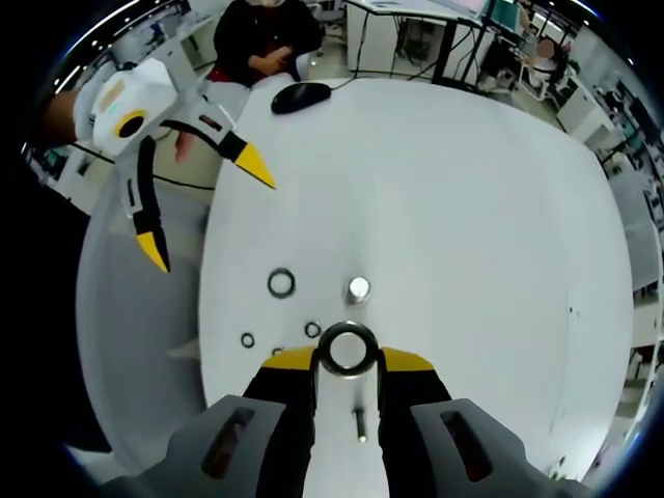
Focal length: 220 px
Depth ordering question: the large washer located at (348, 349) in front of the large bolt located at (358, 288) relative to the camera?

no

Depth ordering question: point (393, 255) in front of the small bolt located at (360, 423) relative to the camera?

no

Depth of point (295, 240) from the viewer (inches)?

10.1 in

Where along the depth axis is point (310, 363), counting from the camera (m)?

0.087 m

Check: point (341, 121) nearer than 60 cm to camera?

yes

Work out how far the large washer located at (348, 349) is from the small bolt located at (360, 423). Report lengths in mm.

85 mm

